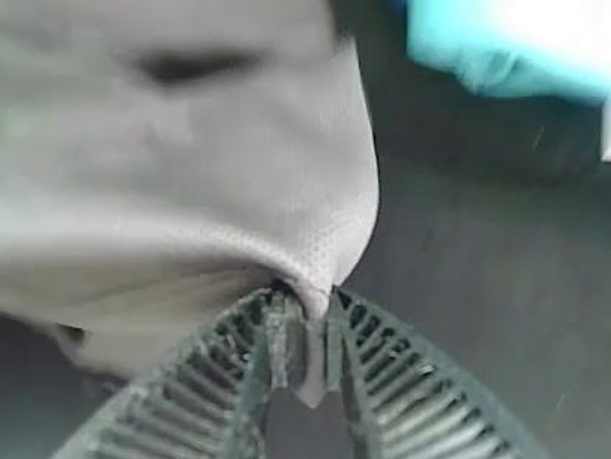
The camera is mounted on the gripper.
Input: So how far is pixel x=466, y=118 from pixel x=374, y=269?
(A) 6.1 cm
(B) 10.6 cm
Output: A
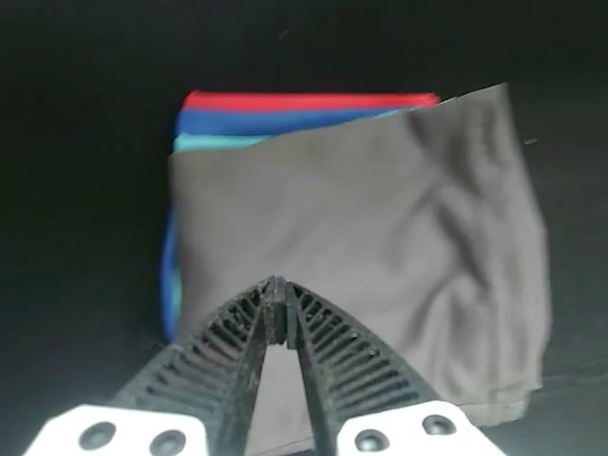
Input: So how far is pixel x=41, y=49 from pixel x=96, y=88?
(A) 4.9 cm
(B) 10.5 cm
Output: A
